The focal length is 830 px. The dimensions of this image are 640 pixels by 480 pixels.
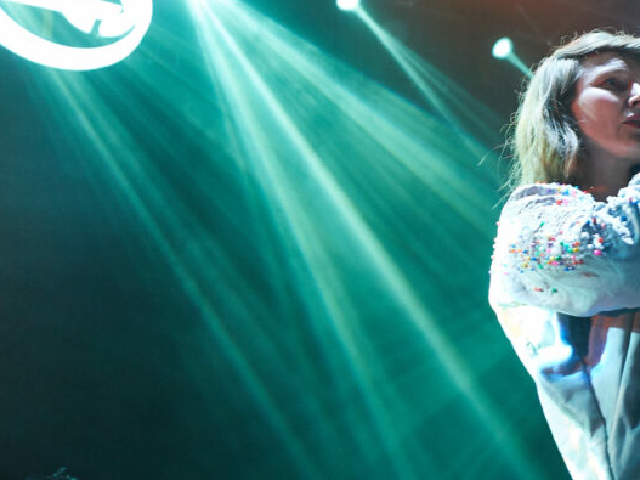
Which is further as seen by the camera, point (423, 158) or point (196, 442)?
point (423, 158)

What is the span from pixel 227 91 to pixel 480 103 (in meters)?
2.00

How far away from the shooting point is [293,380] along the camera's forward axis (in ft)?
17.5

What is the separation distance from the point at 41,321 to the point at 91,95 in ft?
4.71

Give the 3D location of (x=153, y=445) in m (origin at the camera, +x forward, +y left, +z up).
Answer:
(4.97, 0.93, -1.15)

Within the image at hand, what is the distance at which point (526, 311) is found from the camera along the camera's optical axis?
175 centimetres

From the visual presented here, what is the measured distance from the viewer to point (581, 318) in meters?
1.67

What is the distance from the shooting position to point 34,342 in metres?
4.98

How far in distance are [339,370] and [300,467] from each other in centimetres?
64

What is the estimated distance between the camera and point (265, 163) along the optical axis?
572 centimetres

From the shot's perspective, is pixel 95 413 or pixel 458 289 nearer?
pixel 95 413

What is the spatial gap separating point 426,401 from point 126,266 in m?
2.11

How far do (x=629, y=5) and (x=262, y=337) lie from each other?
12.1ft

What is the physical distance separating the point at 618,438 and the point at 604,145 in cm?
73

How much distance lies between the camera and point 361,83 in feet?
20.0

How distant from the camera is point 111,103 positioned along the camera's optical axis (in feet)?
17.9

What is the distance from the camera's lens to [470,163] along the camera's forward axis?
246 inches

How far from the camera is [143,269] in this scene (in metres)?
5.30

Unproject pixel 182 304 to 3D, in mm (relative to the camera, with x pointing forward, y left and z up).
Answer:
(5304, 829, -388)

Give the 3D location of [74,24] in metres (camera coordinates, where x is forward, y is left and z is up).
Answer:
(5.12, 1.45, 1.29)

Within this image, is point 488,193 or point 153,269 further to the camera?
point 488,193
